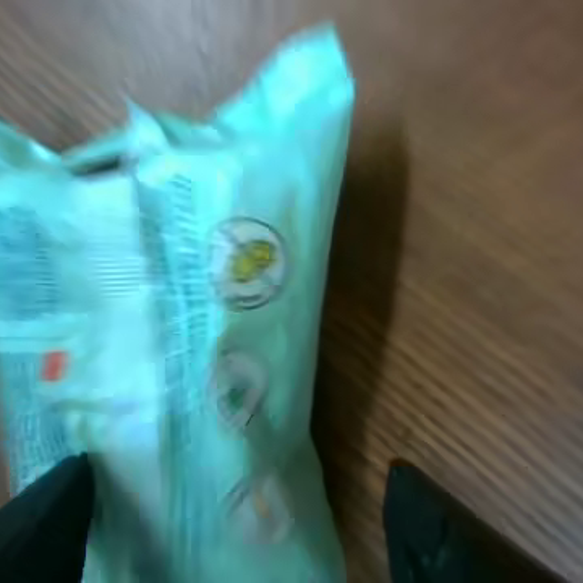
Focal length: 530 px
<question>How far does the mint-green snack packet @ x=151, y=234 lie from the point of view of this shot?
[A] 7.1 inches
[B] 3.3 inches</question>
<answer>[B]</answer>
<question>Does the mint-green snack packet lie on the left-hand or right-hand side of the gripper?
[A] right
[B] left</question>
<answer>[B]</answer>
